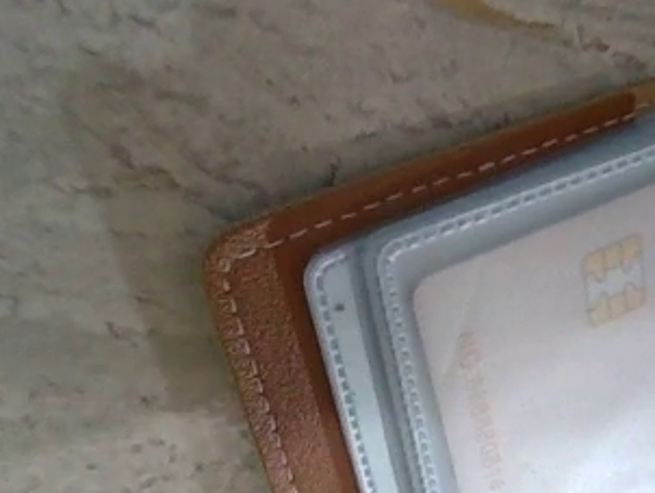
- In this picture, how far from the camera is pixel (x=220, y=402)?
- 11.0 centimeters
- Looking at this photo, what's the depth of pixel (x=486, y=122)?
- 10.4 centimeters
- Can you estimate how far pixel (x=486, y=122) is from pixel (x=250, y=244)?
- 3.3 centimeters
